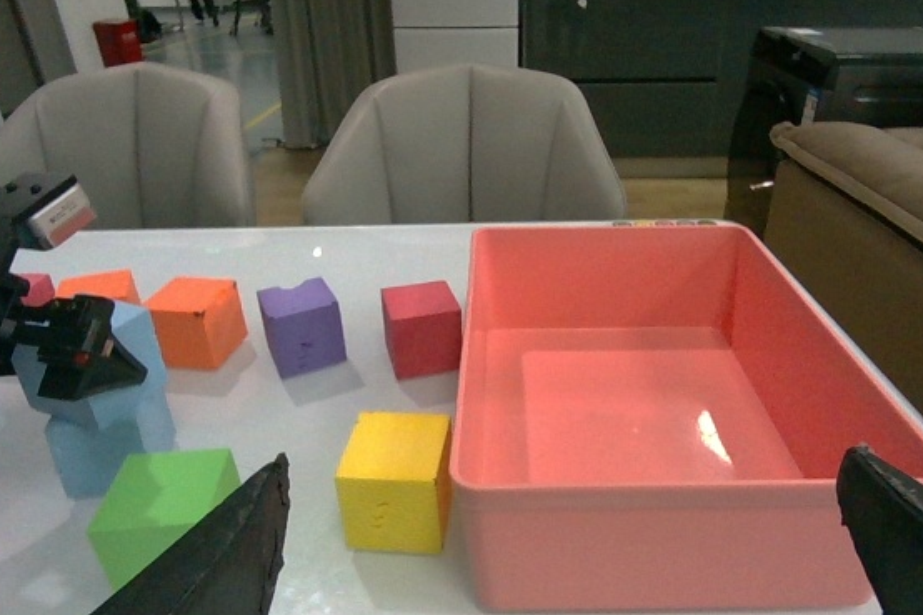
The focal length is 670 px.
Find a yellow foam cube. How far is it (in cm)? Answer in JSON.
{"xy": [394, 487], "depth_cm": 38.0}
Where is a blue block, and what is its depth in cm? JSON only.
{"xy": [87, 455], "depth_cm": 43.6}
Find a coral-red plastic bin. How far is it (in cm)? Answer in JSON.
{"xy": [660, 412], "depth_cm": 52.8}
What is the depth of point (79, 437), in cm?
42.7
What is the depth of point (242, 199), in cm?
100.5
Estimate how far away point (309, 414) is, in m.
0.537
